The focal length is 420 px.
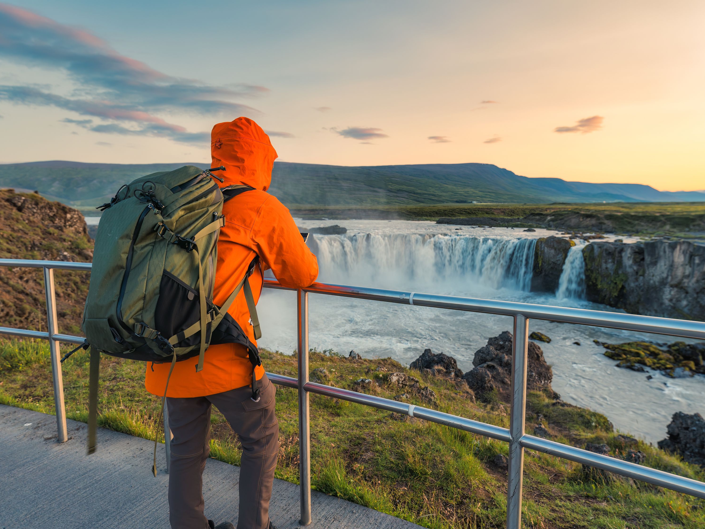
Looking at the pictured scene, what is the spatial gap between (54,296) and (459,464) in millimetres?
3389

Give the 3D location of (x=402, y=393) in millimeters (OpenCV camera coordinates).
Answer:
(804, 2071, 6748)

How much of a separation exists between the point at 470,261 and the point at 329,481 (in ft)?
98.9

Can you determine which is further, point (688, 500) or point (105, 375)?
point (105, 375)

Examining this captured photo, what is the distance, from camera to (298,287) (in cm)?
184

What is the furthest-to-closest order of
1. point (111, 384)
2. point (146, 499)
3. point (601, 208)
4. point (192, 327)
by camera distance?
point (601, 208)
point (111, 384)
point (146, 499)
point (192, 327)

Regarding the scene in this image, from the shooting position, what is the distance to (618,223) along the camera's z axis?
53.0m

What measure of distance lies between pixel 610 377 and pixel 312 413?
12.6 m

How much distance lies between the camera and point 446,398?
7.78 meters

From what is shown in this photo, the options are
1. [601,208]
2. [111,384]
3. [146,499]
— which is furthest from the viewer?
[601,208]

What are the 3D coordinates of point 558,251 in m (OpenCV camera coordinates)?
(14.05, -0.86, 28.46)

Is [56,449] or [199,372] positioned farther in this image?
[56,449]

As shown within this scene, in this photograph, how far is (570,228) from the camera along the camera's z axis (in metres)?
51.0

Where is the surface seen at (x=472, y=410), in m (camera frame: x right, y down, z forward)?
(1.99, 2.42, 6.96)

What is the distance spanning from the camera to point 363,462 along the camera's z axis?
12.1ft

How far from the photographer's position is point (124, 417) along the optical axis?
10.5 feet

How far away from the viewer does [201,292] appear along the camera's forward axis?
1.38m

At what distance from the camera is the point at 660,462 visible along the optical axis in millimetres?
6245

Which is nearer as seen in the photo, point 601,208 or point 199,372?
point 199,372

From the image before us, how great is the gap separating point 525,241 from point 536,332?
11961 mm

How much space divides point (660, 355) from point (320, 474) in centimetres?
1839

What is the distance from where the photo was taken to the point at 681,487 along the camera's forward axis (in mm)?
1256

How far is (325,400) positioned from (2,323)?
939cm
